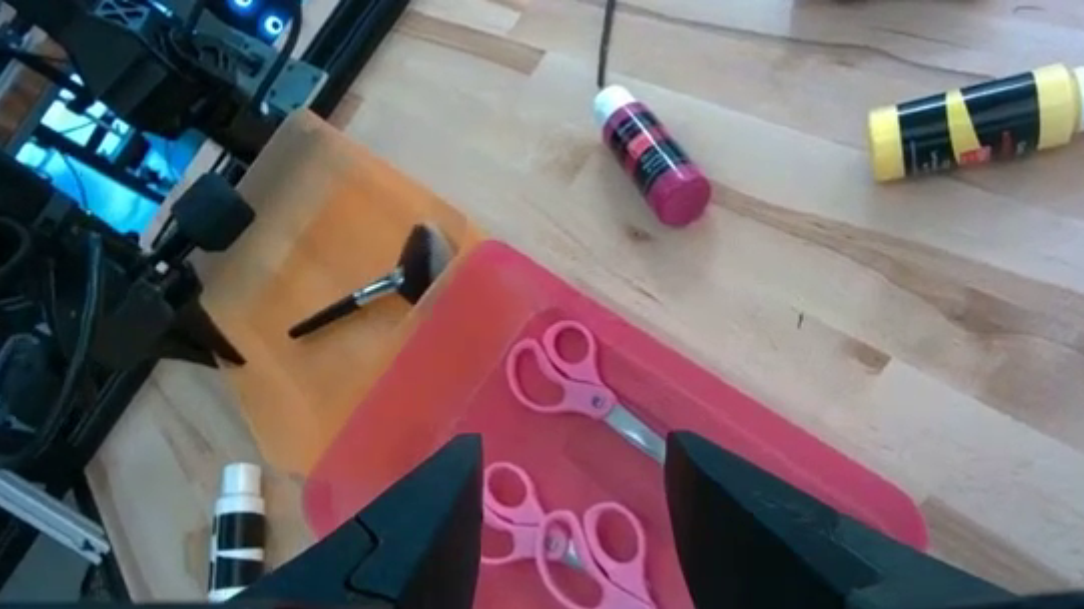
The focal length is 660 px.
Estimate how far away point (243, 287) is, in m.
0.572
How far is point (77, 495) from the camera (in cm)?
61.8
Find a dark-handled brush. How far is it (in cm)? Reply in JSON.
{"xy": [429, 251], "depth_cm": 45.8}
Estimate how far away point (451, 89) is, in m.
0.528
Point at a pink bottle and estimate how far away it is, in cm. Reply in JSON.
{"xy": [670, 179], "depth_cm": 34.8}
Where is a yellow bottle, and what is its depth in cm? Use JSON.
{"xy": [1012, 117], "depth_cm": 27.2}
